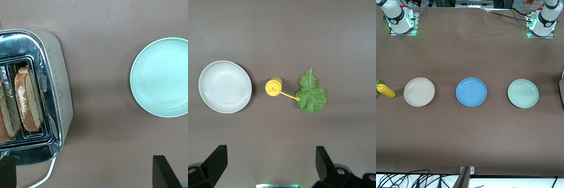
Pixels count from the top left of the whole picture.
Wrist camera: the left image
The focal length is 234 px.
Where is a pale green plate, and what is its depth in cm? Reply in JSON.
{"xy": [170, 77], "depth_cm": 58.3}
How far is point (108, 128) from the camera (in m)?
0.61
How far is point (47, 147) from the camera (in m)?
0.43
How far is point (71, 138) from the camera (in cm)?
61.4
